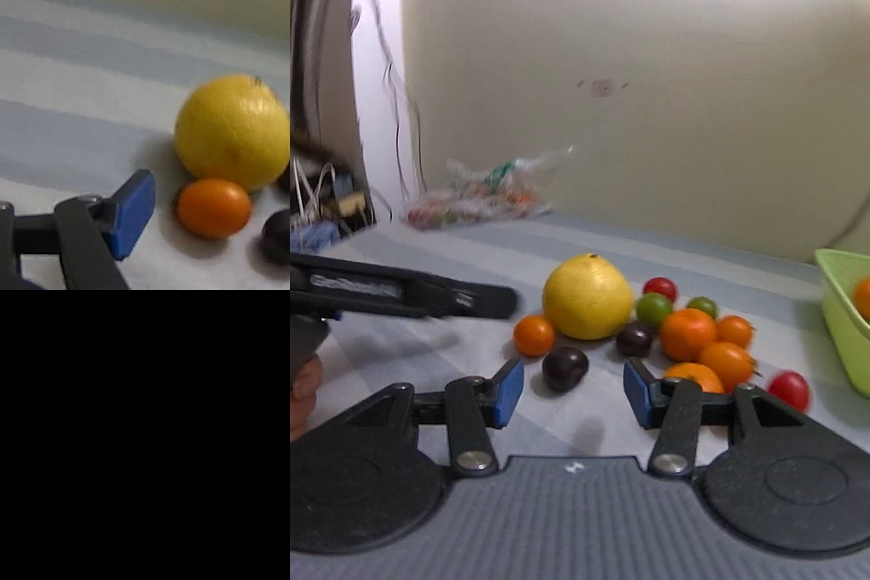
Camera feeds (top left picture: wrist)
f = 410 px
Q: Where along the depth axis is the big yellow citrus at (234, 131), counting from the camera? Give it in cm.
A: approximately 19.7 cm
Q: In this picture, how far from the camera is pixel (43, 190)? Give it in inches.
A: approximately 7.9 in
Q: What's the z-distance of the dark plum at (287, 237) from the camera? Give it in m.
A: approximately 0.186 m
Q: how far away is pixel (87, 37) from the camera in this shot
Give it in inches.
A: approximately 13.5 in
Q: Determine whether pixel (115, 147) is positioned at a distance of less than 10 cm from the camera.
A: nope
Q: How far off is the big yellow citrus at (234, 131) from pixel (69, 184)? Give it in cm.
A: approximately 8.7 cm
